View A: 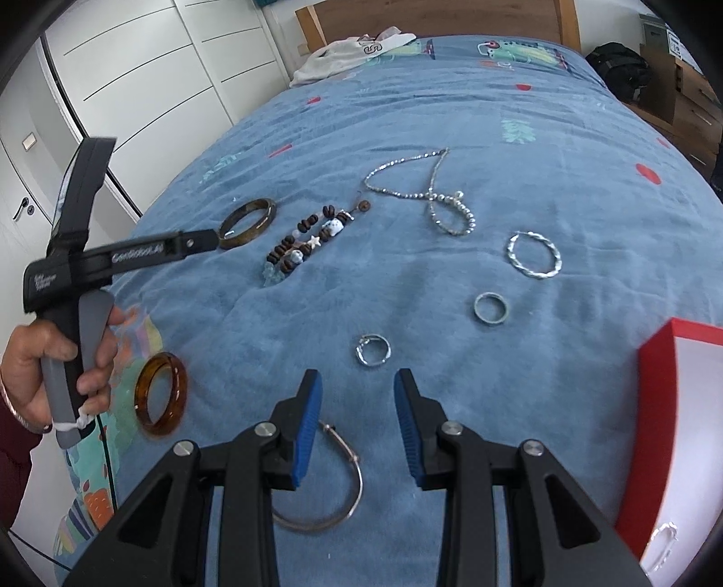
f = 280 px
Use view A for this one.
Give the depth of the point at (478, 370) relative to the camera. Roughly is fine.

130 millimetres.

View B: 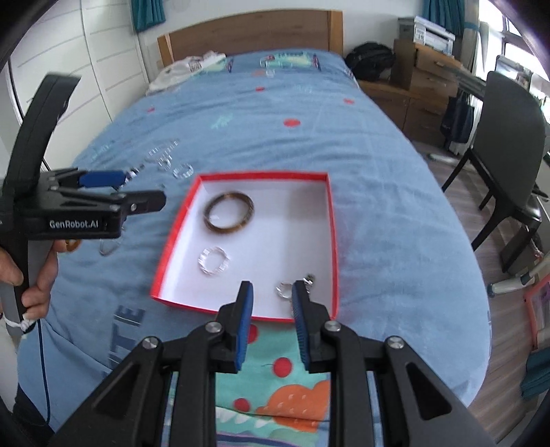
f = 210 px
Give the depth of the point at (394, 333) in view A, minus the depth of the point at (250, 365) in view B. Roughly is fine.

-29 millimetres.

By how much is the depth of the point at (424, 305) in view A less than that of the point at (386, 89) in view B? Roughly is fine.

940 millimetres.

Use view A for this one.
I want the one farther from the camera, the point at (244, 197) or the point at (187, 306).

The point at (244, 197).

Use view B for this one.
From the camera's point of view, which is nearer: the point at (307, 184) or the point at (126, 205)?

The point at (126, 205).

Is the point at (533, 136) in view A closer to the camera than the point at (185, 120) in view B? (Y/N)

Y.

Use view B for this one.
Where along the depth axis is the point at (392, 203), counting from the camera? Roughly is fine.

291 millimetres.

